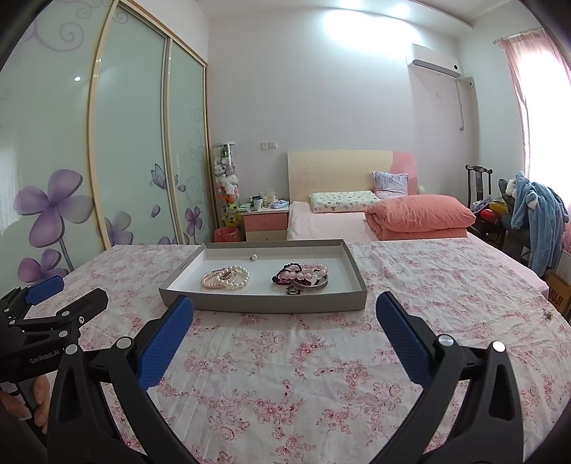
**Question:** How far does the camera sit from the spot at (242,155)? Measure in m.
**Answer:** 2.306 m

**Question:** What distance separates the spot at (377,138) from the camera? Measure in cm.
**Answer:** 216.2 cm

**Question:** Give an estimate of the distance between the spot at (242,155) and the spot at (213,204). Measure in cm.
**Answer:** 65.0 cm

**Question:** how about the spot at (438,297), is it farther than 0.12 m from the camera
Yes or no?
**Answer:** Yes

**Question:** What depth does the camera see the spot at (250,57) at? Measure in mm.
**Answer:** 1933 mm

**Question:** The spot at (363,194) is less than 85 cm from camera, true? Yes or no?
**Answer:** No

